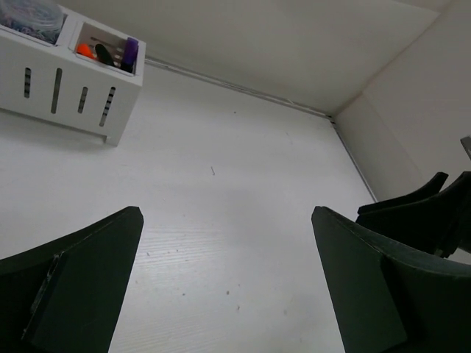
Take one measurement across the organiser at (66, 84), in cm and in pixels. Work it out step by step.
True span ≈ 15.0 cm
Opposite edges: (49, 121), (84, 16)
Apparent span = sqrt((84 - 49)^2 + (121 - 16)^2) = 111 px
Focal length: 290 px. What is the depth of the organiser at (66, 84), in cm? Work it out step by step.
Depth = focal length * true span / apparent span = 290 * 15.0 / 111 = 39.2 cm
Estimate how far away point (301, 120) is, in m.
0.863
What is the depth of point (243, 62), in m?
0.731
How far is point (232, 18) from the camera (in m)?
0.614
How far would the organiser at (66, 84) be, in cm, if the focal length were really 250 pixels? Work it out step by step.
Depth = focal length * true span / apparent span = 250 * 15.0 / 111 = 33.8 cm
